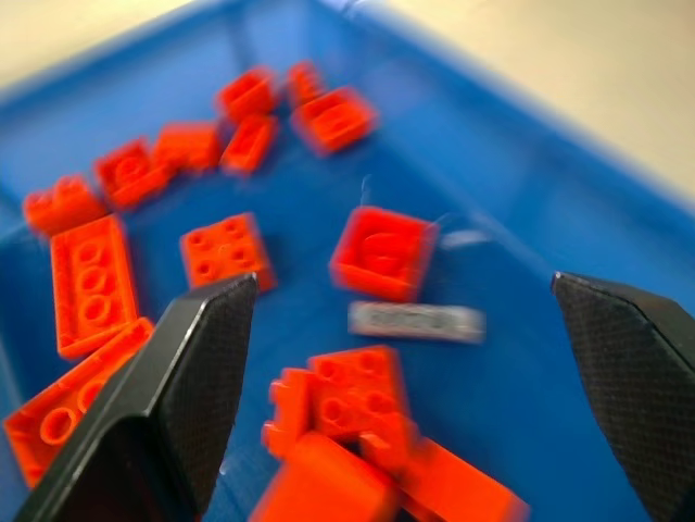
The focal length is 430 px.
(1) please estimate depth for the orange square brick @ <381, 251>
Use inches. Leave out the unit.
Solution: 7
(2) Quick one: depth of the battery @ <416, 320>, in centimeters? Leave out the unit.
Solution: 17
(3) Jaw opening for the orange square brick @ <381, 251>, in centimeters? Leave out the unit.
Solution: 4
